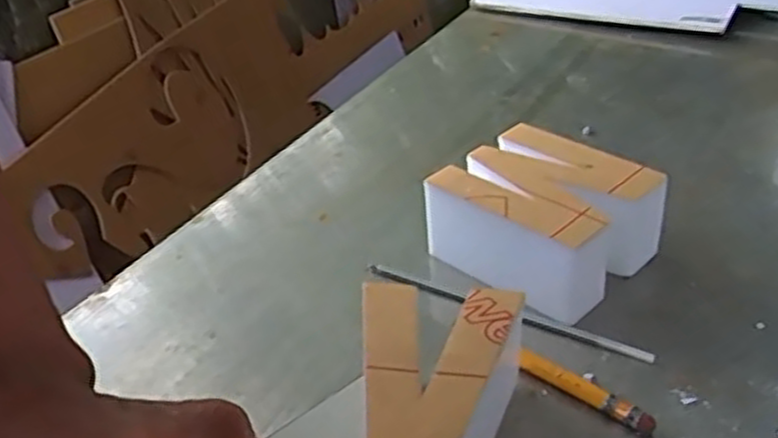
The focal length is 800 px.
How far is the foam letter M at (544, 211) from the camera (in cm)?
36.3
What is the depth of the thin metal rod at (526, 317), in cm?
34.4
